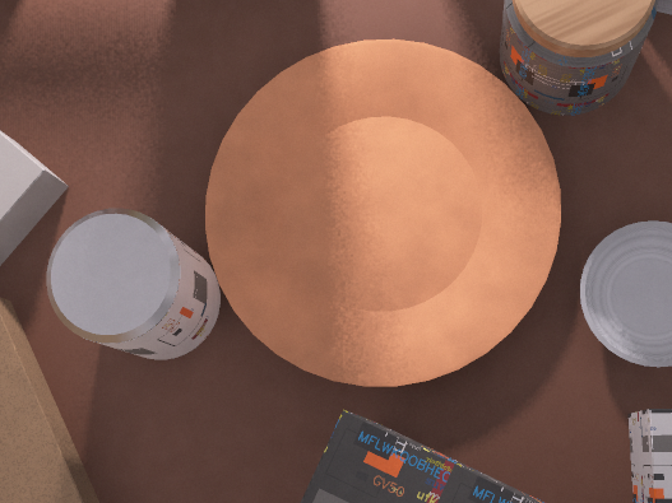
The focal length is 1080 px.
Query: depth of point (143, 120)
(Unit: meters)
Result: 0.709
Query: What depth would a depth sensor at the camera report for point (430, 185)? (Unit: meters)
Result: 0.675
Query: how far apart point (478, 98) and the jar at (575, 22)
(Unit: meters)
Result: 0.109
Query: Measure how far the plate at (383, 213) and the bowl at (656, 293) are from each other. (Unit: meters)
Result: 0.171
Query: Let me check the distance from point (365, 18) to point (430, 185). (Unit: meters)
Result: 0.121
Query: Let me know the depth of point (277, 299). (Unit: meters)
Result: 0.665
